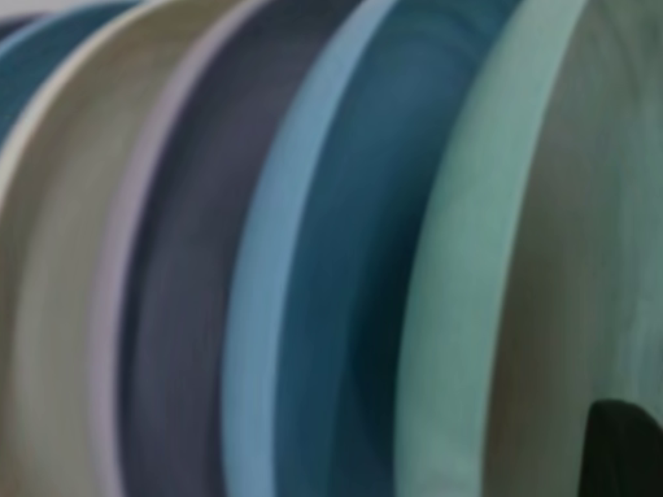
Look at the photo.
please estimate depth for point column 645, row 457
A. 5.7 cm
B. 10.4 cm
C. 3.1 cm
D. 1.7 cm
B.
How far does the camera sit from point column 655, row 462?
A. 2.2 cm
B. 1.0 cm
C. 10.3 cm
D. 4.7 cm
C.
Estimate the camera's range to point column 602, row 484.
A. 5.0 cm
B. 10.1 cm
B.
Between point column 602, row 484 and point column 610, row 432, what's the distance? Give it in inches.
0.5 in.
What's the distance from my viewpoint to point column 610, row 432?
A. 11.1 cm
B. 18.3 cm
A.
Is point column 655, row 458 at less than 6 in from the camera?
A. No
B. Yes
B.
